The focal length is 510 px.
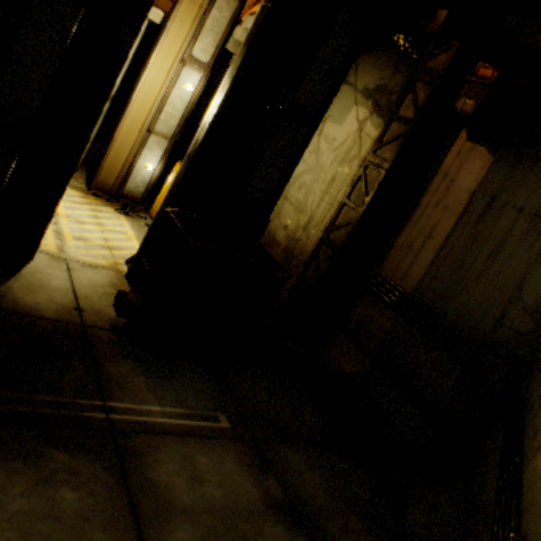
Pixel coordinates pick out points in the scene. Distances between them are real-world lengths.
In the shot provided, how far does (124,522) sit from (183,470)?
2.54 ft

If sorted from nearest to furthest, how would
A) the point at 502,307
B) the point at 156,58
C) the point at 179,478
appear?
the point at 179,478, the point at 502,307, the point at 156,58

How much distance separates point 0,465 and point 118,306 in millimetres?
2186

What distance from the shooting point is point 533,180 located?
632 cm

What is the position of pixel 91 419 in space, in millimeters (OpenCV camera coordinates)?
(-1467, 1176, 4365)

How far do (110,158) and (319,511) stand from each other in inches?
285

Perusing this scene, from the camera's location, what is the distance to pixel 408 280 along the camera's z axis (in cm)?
748

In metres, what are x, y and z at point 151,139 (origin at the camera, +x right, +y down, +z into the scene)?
(-2.34, -2.64, 9.77)

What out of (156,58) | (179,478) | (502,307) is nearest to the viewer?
(179,478)

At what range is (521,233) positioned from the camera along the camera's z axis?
20.7ft

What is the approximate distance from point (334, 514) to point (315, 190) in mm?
5945

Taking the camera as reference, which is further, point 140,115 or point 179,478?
point 140,115

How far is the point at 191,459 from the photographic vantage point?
4.58m

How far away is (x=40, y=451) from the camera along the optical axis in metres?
3.83

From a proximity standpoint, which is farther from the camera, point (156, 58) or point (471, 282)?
point (156, 58)

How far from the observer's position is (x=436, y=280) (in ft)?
23.3

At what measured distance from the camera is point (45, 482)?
11.9ft

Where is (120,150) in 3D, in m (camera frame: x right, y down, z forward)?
(-2.88, -2.36, 9.53)

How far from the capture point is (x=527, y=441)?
4.63 m

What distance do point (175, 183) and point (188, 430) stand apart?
10.2 feet

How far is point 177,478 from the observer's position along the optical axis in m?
4.30

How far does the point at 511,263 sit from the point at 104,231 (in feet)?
19.4
